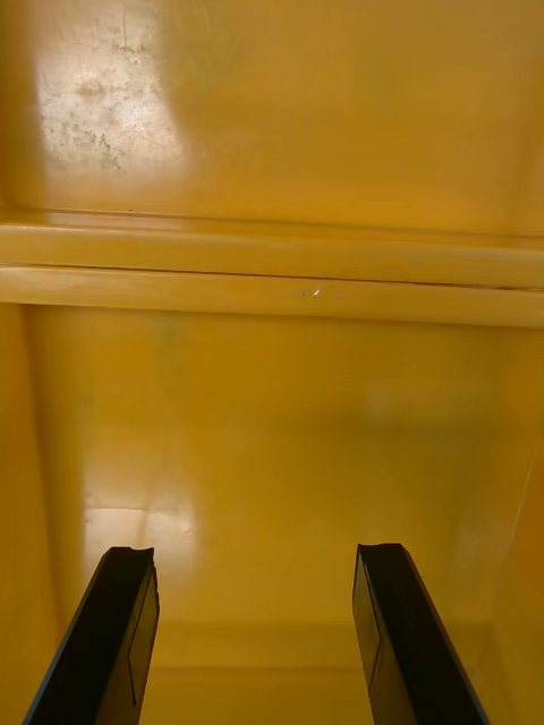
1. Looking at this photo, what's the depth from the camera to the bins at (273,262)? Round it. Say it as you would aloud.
seventeen centimetres
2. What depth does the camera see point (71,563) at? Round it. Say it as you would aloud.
twenty-nine centimetres
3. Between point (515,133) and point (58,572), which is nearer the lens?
point (515,133)
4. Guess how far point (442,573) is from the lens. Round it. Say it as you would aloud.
thirty centimetres
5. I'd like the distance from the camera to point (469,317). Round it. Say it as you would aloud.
eighteen centimetres
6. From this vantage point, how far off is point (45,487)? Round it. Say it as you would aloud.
twenty-seven centimetres
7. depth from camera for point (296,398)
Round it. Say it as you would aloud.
twenty-six centimetres
